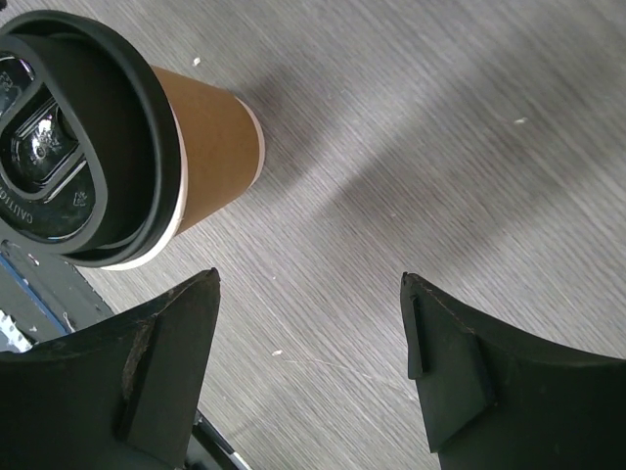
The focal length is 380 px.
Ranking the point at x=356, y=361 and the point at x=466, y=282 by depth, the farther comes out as the point at x=356, y=361.
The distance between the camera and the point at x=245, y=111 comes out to 0.20 m.
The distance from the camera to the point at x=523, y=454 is 0.07 m.
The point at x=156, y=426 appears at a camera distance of 0.09 m.
